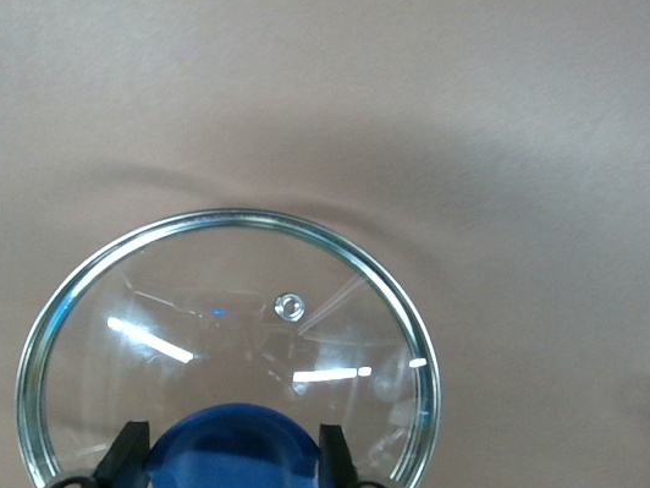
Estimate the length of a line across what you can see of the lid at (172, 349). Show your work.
True size ≈ 16.1 cm
Edges: (25, 347), (432, 353)
Size in pixels = √((432 - 25)² + (353 - 347)²) = 407 px
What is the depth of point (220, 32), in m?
0.227
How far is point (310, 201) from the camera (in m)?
0.257
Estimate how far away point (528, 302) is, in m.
0.281
